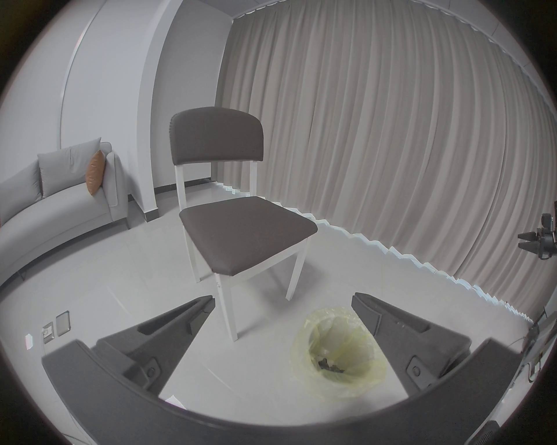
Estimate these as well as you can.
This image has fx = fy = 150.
[INFO] pixel (327, 184) depth (from camera): 138.4 centimeters.
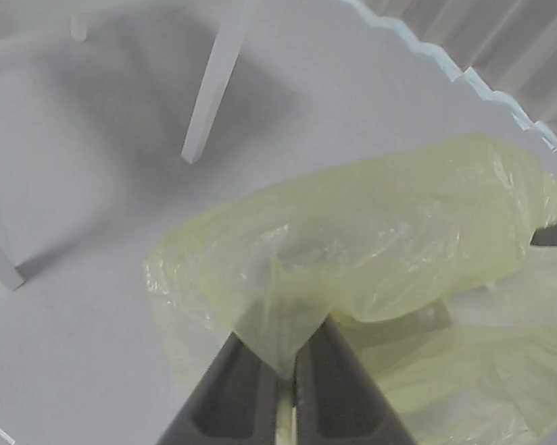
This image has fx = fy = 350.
[INFO] pixel (221, 91) depth (from camera): 44.7 centimeters.
